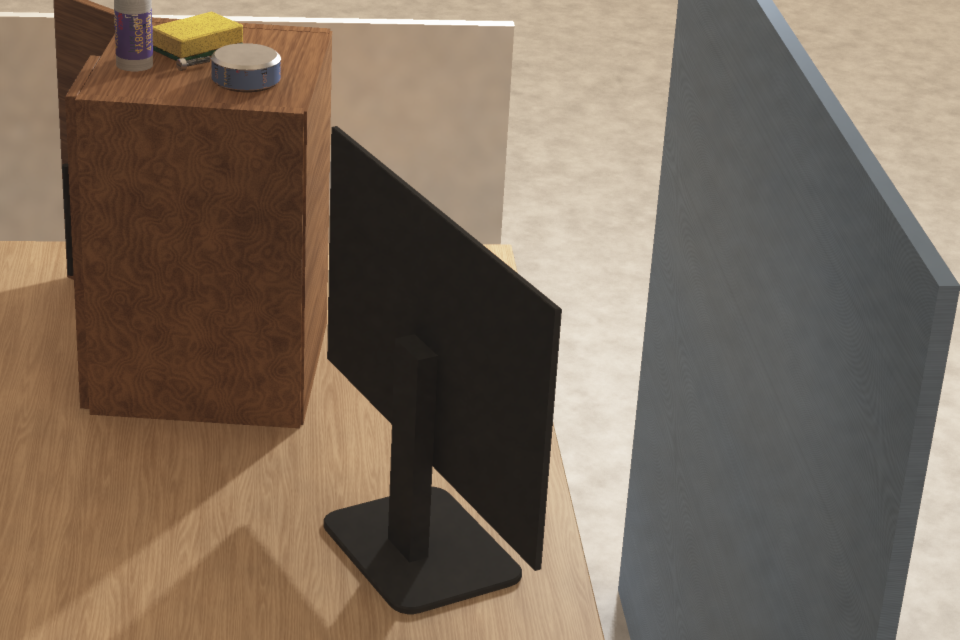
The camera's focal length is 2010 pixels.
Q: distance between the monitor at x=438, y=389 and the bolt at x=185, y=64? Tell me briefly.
The monitor at x=438, y=389 and the bolt at x=185, y=64 sit about 0.57 m from each other.
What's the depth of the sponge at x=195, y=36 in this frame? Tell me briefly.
The sponge at x=195, y=36 appears at a camera distance of 2.53 m.
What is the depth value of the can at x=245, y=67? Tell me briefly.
The can at x=245, y=67 has a depth from the camera of 2.44 m.
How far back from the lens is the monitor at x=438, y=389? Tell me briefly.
The range from the camera to the monitor at x=438, y=389 is 2.24 m.
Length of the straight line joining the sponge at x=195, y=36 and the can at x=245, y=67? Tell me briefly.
Between the sponge at x=195, y=36 and the can at x=245, y=67, the distance is 0.13 m.
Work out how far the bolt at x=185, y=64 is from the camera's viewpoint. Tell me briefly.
Measured from the camera, the bolt at x=185, y=64 is 2.50 m away.
